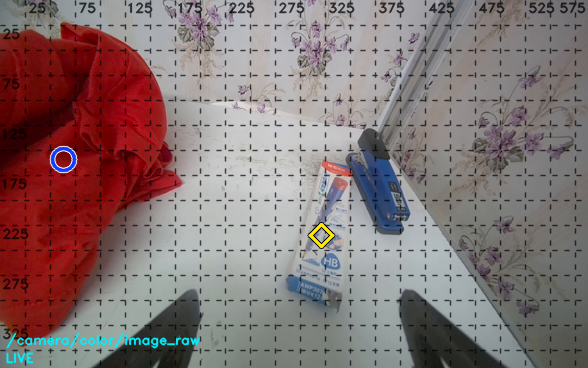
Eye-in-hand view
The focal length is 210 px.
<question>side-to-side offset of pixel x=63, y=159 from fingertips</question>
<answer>Left by 16.9cm.</answer>
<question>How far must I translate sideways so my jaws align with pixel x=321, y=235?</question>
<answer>Right by 2.7cm.</answer>
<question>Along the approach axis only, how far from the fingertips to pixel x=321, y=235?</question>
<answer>About 11.0cm.</answer>
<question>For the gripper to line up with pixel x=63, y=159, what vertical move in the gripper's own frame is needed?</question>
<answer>Up by 3.3cm.</answer>
